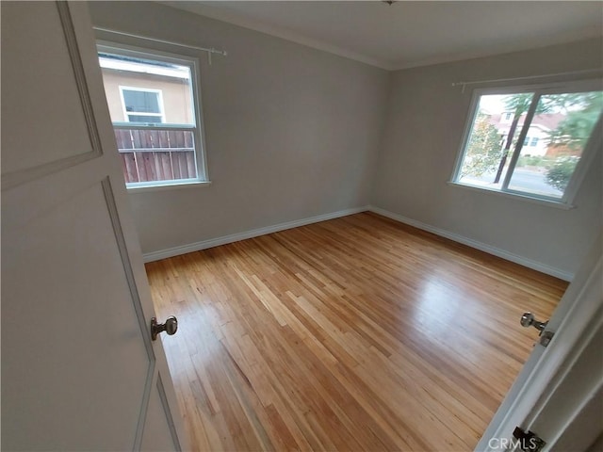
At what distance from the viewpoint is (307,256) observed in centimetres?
293

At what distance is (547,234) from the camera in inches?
108

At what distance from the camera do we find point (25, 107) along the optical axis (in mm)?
311

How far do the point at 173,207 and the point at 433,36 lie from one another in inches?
132

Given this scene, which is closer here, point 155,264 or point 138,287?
point 138,287

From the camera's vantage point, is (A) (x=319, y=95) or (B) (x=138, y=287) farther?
(A) (x=319, y=95)

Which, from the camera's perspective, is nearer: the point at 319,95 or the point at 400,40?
the point at 400,40

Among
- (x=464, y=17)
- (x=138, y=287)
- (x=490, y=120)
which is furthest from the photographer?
(x=490, y=120)

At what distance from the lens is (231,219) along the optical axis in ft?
10.2

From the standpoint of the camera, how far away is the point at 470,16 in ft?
6.95

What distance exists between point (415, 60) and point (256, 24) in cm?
234

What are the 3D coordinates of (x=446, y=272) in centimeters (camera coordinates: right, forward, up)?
(164, 273, -53)

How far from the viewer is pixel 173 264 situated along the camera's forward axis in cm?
263

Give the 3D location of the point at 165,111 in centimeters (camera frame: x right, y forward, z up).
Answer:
(-131, 233, 110)

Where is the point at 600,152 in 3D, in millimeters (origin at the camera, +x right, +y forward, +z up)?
(2856, 2303, 706)

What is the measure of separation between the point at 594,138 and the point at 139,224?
4538mm

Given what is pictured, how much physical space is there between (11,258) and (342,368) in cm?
168

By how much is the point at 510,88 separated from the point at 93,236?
396cm

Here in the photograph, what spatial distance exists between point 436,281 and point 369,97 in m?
2.91

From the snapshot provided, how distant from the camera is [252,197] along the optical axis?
3.17 metres

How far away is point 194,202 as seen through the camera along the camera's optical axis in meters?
2.75

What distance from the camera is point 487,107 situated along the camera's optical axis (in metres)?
3.01

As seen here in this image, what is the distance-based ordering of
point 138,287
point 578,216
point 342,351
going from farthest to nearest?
point 578,216
point 342,351
point 138,287
